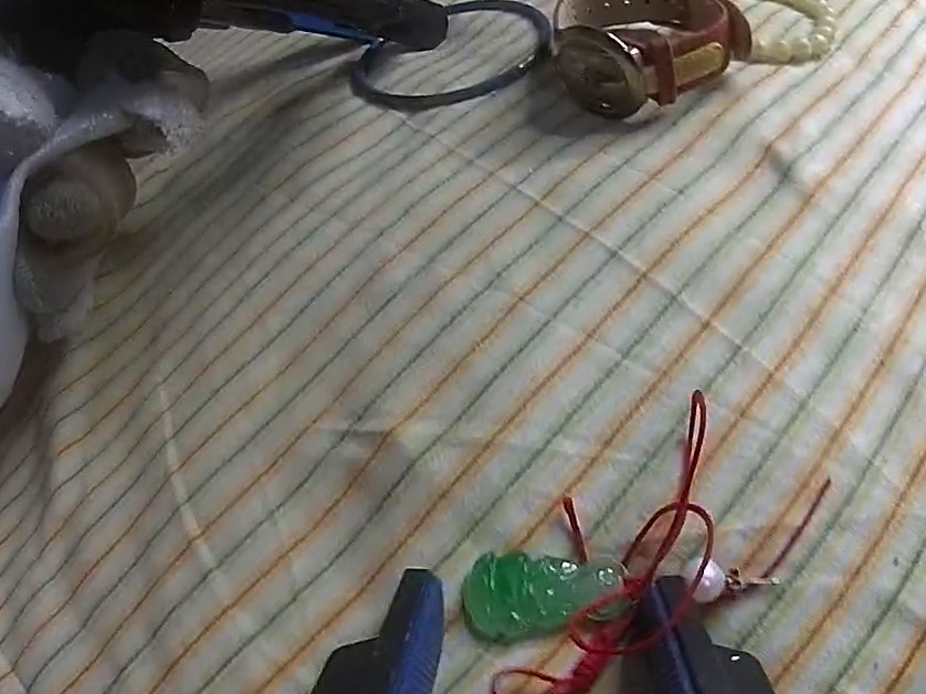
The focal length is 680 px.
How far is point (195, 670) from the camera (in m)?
0.125
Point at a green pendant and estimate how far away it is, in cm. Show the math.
Location: (514, 591)
Edges: (462, 596), (599, 596)
Size in pixels = 599 - 462 = 137 px
True size ≈ 2.6 cm
Distance = focal length × true size / size in pixels = 680 × 2.6 / 137 = 12.9 cm
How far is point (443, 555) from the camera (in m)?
0.131
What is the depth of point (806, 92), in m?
0.180
